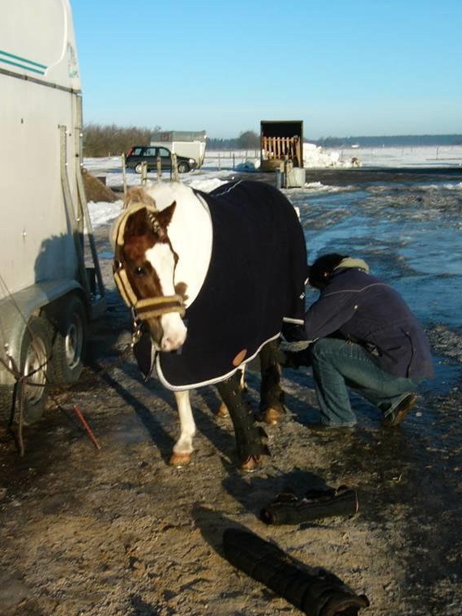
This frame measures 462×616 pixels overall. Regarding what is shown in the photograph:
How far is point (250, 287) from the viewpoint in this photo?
4.67m

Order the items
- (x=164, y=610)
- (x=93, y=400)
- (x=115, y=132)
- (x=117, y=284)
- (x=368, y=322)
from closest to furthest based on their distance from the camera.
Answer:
(x=164, y=610) < (x=117, y=284) < (x=368, y=322) < (x=93, y=400) < (x=115, y=132)

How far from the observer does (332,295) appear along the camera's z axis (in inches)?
203

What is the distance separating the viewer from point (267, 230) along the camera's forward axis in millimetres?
5200

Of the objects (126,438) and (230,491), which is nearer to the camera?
(230,491)

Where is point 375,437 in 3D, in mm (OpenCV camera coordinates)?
(1046, 934, 5353)

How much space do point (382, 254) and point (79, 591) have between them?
36.6ft

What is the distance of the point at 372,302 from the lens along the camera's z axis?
518 centimetres

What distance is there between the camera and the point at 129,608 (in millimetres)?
3356

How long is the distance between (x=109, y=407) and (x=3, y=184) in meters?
2.00

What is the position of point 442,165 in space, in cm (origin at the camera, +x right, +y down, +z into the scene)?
(1684, -1131, 5816)

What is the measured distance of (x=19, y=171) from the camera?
5.63 metres

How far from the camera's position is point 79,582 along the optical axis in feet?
11.7

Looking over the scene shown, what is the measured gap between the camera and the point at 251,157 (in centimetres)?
7346

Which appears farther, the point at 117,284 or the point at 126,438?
the point at 126,438

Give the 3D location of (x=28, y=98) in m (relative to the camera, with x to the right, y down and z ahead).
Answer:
(-1.64, -1.70, 5.86)

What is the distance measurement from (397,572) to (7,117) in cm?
406

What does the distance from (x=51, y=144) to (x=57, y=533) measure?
3691 millimetres

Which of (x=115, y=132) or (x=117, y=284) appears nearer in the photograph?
(x=117, y=284)

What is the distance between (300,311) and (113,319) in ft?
13.1

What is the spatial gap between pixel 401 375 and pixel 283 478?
1.17 m

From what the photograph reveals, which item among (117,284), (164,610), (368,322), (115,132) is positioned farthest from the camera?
(115,132)

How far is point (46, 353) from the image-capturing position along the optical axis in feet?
18.9
